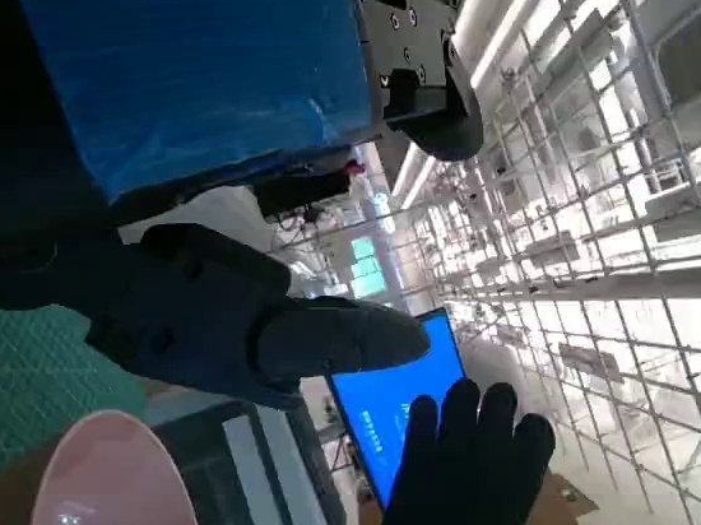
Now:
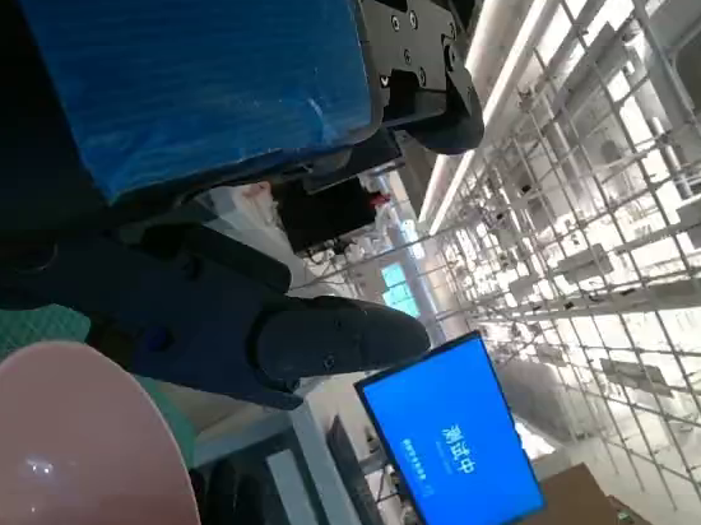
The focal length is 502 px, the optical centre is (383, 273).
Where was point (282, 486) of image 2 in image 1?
[236, 452]
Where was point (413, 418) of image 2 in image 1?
[374, 391]
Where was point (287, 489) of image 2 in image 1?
[241, 456]
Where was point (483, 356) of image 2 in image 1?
[448, 333]
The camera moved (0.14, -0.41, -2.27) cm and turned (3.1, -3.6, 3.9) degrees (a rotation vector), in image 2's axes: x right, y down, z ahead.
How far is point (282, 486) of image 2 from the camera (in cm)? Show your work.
Match in image 1: (236, 452)
Lens distortion: small
Corrected for the turn = (236, 452) rotated by (-3.1, 3.6, -3.9) degrees = (280, 489)
Disparity in y = 489 − 486 = 3 px, too small to triangulate
Depth ≈ 110.3 cm
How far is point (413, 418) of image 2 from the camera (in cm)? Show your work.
Match in image 1: (374, 391)
Lens distortion: small
Corrected for the turn = (374, 391) rotated by (-3.1, 3.6, -3.9) degrees = (415, 419)
Disparity in x = 415 − 413 = 2 px, too small to triangulate
Depth ≈ 133.3 cm
